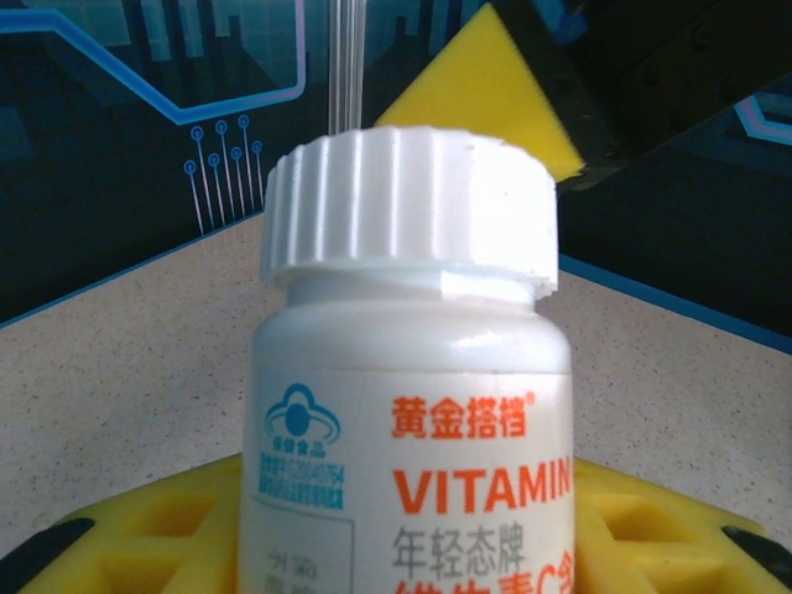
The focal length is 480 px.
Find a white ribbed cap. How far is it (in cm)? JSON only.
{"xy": [425, 198], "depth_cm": 5.0}
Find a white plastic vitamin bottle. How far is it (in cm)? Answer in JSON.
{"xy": [408, 470], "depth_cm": 4.5}
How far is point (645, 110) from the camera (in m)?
0.14
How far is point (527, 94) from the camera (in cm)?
14.2
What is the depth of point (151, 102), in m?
0.54
